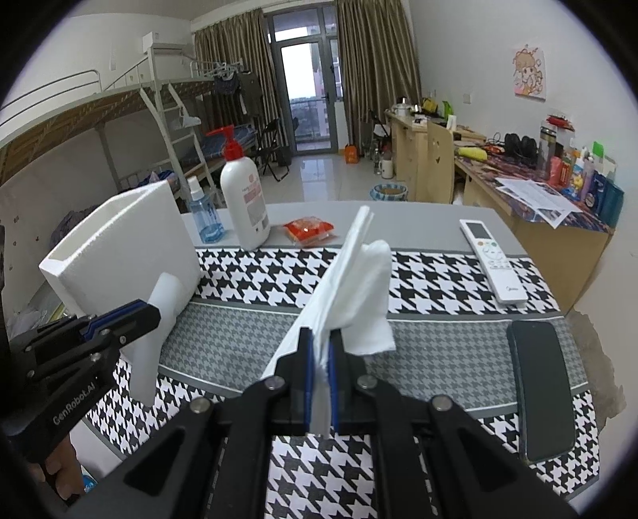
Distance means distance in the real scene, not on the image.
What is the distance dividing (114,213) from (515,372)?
56.8cm

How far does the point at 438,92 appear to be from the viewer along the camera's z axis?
197.9 cm

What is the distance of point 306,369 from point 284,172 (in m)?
3.33

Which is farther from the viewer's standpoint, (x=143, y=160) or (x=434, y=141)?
(x=143, y=160)

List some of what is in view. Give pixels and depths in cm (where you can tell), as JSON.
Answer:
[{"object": "black-and-white houndstooth table mat", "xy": [439, 280], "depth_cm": 29.3}, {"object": "folded white paper tissue", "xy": [351, 288]}]

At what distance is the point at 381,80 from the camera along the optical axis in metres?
2.60

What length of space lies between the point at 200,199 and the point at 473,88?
208.9cm

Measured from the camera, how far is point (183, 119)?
61.55 inches

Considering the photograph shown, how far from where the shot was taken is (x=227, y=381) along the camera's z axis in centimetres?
21.9

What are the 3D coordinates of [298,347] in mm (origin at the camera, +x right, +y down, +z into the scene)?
(-9, 32, 101)

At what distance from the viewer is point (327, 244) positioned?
375mm

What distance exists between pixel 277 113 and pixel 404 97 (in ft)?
6.25

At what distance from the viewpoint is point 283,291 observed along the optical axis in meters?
0.31

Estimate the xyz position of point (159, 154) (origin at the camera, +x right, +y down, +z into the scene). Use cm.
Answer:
(-209.1, -153.5, 241.7)

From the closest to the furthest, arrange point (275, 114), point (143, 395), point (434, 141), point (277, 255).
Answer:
point (143, 395), point (277, 255), point (434, 141), point (275, 114)

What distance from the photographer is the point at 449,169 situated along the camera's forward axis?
809 mm

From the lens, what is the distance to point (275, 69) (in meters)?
2.71

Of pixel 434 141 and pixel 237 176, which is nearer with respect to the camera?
pixel 237 176
